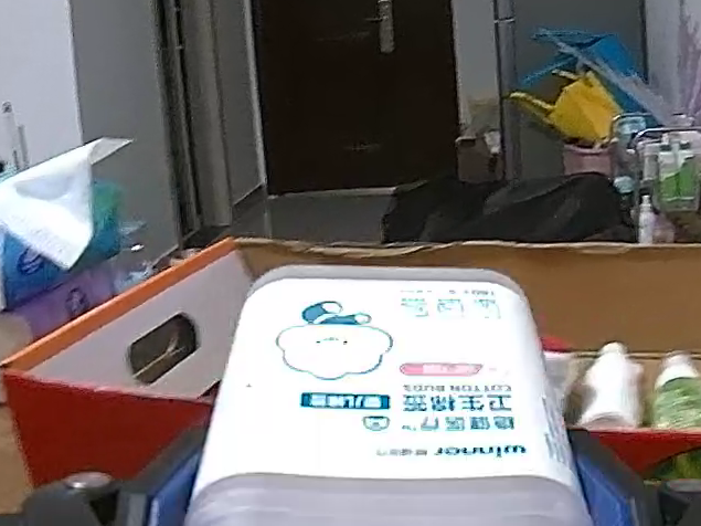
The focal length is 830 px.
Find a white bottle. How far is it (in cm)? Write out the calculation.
Position in the image: (384, 497)
Endpoints: (197, 481), (574, 472)
Size in pixels = sqrt((574 - 197)^2 + (481 - 472)^2) = 377 px
True size: about 5.1 cm
Distance = focal length * true size / size in pixels = 830 * 5.1 / 377 = 11.2 cm
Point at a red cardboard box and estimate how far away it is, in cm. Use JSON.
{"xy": [114, 402], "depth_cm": 30.0}
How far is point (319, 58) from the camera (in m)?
4.60
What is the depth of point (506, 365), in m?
0.13
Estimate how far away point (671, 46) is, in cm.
244.5
